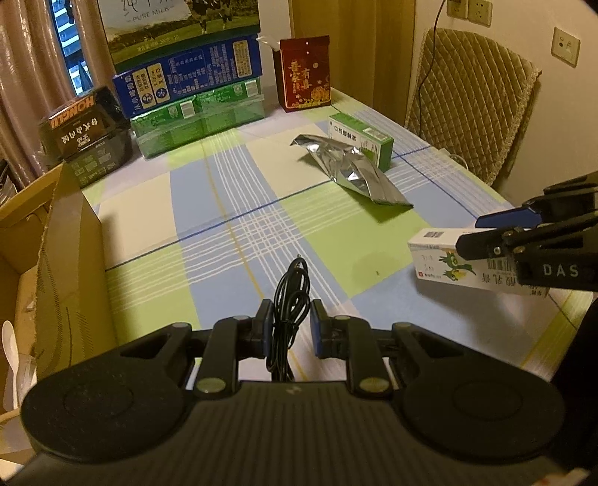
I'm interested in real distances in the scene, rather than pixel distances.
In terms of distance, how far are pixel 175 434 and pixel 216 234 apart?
31.6 centimetres

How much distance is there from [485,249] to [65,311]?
1.047 feet

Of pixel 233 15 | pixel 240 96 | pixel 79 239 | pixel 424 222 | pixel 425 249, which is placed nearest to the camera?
pixel 425 249

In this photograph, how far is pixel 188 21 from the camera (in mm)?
342

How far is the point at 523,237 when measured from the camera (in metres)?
0.113

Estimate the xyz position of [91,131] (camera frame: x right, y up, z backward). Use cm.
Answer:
(-37.6, 19.9, -39.1)

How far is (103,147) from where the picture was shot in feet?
1.398

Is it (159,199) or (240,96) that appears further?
(240,96)

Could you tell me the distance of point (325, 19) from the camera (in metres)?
0.607

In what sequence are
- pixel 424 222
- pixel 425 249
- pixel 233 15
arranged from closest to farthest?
pixel 425 249
pixel 424 222
pixel 233 15

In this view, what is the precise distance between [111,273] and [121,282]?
0.027 m

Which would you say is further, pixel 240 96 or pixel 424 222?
pixel 240 96

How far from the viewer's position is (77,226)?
0.266 meters

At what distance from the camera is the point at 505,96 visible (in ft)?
1.756

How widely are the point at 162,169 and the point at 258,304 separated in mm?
332

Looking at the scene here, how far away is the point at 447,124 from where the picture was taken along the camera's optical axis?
0.773 meters

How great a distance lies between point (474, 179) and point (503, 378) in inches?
16.97

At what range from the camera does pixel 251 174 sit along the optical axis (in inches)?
16.60

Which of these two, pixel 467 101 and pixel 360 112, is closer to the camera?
pixel 360 112

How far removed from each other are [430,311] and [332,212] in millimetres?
174

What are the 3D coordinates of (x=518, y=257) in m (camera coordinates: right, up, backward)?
(0.112, -0.009, -0.105)

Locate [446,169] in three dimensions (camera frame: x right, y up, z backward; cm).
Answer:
(25.5, 11.4, -40.4)

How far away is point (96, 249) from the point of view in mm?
308
